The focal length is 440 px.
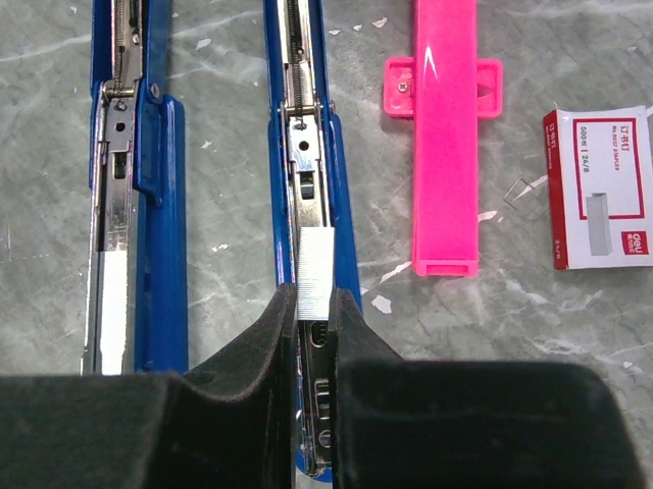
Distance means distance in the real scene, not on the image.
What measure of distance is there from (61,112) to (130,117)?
0.054 metres

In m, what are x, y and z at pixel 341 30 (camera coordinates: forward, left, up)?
(0.203, -0.007, 0.099)

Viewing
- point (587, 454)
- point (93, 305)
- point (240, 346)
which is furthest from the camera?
point (93, 305)

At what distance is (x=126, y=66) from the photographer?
18.1cm

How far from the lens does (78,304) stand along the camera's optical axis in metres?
0.194

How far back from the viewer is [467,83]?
7.03 inches

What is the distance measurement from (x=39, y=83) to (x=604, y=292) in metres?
0.270

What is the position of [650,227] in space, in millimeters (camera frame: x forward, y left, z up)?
(176, -132, 7)

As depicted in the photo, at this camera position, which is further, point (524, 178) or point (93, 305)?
point (524, 178)

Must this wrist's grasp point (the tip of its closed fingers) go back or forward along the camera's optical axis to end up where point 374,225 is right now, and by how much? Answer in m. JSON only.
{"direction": "forward", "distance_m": 0.043}

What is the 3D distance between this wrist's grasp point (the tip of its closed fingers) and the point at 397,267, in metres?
0.052

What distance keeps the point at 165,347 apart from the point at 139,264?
0.037 m

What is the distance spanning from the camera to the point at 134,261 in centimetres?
17.0

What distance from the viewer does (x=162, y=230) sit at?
0.610 ft

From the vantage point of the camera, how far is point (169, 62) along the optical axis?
204mm

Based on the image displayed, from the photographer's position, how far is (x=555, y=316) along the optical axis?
0.605 feet

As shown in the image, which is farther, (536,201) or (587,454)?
(536,201)

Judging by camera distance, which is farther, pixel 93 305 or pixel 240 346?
pixel 93 305

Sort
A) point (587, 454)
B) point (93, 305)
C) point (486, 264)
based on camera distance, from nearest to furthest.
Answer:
point (587, 454) → point (93, 305) → point (486, 264)

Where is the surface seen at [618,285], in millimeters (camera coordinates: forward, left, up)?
(184, -125, -18)

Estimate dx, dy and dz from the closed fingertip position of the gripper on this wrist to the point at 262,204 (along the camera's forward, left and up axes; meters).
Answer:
(0.046, 0.026, 0.036)

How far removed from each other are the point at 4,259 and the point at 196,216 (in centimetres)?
8.8

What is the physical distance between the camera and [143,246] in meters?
0.176

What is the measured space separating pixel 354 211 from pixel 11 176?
156 mm

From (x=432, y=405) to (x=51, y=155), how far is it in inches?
8.75

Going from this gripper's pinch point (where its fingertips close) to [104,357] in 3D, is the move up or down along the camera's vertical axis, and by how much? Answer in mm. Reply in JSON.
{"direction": "down", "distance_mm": 23}

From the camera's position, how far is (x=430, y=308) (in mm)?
187
